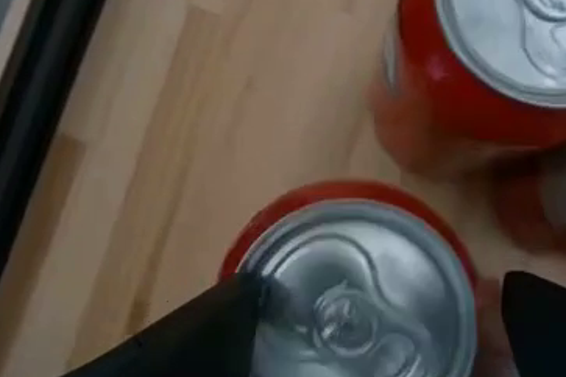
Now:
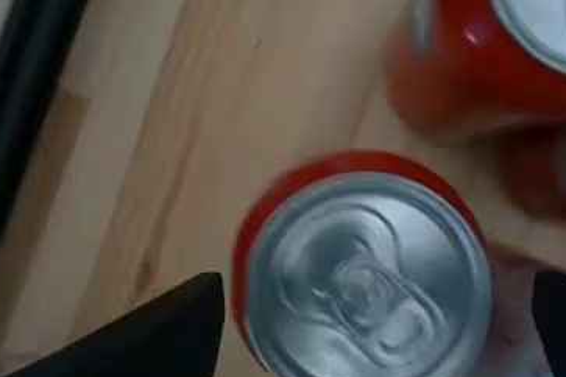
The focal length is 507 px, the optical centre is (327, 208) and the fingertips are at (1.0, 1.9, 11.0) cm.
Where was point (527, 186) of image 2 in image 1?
[519, 220]
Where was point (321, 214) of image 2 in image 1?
[299, 244]
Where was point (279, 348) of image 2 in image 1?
out of view
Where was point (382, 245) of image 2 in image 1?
[366, 274]
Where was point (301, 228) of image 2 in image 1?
[281, 258]
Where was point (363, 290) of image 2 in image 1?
[348, 321]
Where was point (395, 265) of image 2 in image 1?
[379, 295]
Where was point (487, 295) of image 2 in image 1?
[472, 324]
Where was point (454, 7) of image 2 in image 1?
[413, 42]
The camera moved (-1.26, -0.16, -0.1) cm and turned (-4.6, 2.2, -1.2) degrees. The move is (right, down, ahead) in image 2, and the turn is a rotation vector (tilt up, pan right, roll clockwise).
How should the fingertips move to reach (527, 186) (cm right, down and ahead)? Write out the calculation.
Same point in image 1: (519, 220)
Lens distortion: small
Corrected for the turn = (519, 220) rotated by (4.6, -2.2, 1.2) degrees = (497, 183)
Shift in x = 497 - 527 = -30 px
Pixels from centre = 497 - 327 = 170 px
Depth = (focal length * move right - pixels from centre * move ahead) / shift = (507 * (-1.26) - 170 * (-0.1)) / (-30) = (-638.82 - (-17)) / (-30) = -621.82 / (-30) = 20.7 cm
Right of the camera = (x - centre x) * depth / focal length = (527 - 327) * 20.7 / 507 = 8.2 cm
Down from the camera = (y - centre y) * depth / focal length = (186 - 208) * 20.7 / 507 = -0.9 cm
Offset = (right, down, depth) - fingertips = (8.2, -0.9, 20.7) - (1.0, 1.9, 11.0) = (7.2, -2.8, 9.7) cm
If I closed now, would that point be between the fingertips? no
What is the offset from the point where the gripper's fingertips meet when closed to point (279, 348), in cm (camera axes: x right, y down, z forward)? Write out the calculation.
Same point in image 1: out of view, so can't triangulate
Depth: about 10.9 cm
Right of the camera = (x - centre x) * depth / focal length = (279 - 327) * 10.9 / 507 = -1.0 cm
Down from the camera = (y - centre y) * depth / focal length = (348 - 208) * 10.9 / 507 = 3.0 cm
Offset = (right, down, depth) - fingertips = (-1.0, 3.0, 10.9) - (1.0, 1.9, 11.0) = (-2.0, 1.1, -0.1) cm
If I closed now, would that point be between the fingertips? maybe
